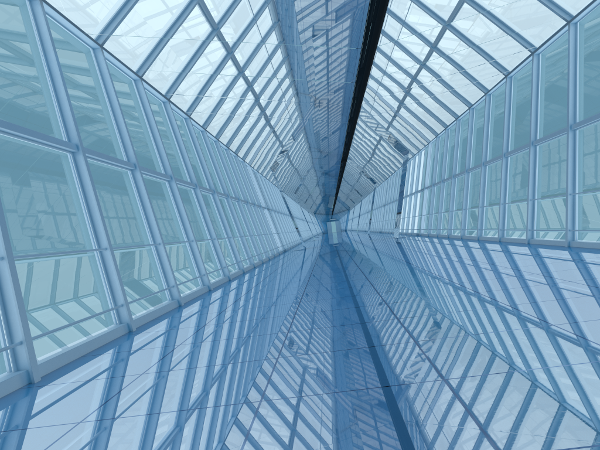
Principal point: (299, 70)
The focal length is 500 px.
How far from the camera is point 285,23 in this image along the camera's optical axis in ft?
24.0

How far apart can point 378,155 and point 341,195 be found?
80.0 ft

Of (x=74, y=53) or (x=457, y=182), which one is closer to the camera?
(x=457, y=182)

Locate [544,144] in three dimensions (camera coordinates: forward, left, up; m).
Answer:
(30.89, -15.23, -4.61)

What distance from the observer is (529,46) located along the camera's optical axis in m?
11.8

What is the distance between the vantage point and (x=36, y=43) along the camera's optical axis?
42.5 meters

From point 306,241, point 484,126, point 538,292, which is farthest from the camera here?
point 306,241

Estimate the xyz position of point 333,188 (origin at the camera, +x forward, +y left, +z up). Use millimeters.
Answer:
(36788, -2498, -8791)

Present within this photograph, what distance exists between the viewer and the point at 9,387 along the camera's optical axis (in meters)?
3.58

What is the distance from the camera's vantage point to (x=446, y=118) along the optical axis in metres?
18.9

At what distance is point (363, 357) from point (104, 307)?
29.4m

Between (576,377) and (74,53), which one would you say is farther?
(74,53)

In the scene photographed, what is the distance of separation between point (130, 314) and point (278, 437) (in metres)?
4.22

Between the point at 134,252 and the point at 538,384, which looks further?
the point at 134,252

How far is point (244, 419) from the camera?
2.48 metres

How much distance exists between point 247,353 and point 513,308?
7.68ft

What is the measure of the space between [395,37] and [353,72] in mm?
1633

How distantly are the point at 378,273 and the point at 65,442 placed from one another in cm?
706

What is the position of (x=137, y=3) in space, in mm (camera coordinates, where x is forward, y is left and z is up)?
(7021, 2301, 951)

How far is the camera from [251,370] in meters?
3.40

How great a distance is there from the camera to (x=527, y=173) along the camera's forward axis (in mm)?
29069

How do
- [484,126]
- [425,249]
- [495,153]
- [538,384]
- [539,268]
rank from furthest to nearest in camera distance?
[495,153] → [484,126] → [425,249] → [539,268] → [538,384]

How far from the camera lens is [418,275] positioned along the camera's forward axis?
7.71m
